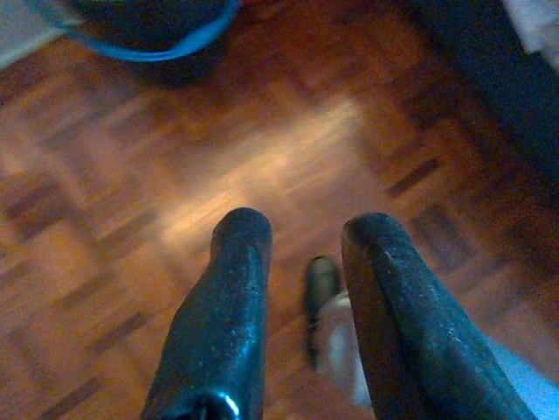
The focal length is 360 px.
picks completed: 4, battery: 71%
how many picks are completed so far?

4 picks

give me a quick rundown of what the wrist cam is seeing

Two dark gripper fingers reach in from the bottom over a reddish-brown parquet floor with a patch of glare. A dark container with a blue rim sits at the top left, and a blurry pale and dark item is partly hidden behind the right finger. There's a dark shape along the upper right, and the whole view is out of focus past the gripper.

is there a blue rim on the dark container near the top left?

Yes, a blue rim.

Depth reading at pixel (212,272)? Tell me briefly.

I'd estimate 6.9 centimeters.

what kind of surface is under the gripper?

Wooden parquet floor

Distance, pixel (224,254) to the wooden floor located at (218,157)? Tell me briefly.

Straight line: 62.1 centimeters.

